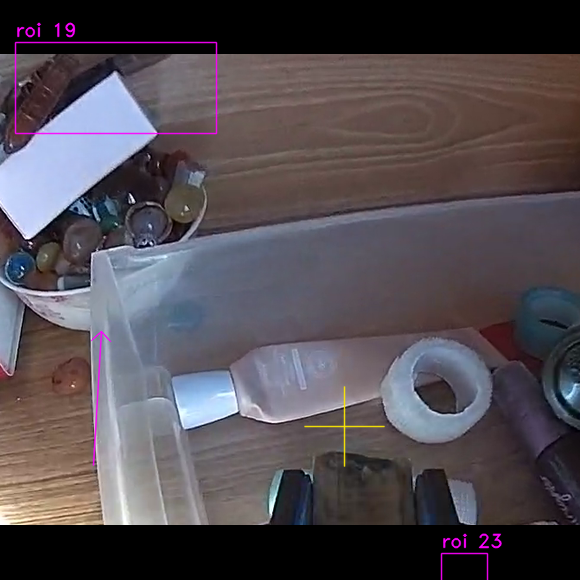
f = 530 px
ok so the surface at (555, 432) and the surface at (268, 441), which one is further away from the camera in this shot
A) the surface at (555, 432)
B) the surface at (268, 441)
B)
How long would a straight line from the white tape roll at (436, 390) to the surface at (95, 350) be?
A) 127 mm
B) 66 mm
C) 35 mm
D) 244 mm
A)
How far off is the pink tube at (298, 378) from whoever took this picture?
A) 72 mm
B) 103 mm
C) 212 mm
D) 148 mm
C)
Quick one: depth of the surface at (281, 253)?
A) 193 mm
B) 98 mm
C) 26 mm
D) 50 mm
A)
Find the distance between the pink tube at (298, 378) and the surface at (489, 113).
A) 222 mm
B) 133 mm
A)
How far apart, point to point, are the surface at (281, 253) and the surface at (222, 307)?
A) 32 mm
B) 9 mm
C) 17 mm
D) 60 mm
A)
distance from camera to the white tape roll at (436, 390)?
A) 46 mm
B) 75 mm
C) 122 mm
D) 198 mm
D)
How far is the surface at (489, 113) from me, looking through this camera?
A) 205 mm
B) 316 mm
B)
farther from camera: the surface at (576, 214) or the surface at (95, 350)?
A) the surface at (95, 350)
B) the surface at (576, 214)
B)
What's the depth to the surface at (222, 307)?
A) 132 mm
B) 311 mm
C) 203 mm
C)
